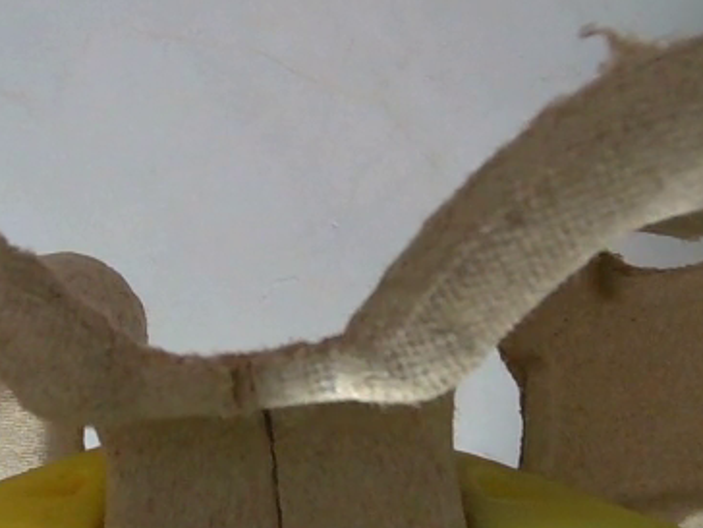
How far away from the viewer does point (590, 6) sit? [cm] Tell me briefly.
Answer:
Estimated at 28.3 centimeters.
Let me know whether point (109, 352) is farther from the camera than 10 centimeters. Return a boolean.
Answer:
False
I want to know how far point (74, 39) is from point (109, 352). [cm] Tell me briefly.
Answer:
They're about 24.7 centimeters apart.
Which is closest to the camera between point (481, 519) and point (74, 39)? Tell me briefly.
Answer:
Looks like point (481, 519).
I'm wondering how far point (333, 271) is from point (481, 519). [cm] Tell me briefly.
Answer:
I get 20.9 centimeters.
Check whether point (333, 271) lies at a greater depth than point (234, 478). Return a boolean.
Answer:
True
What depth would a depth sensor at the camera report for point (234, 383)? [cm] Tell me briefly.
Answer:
Looks like 6.2 centimeters.
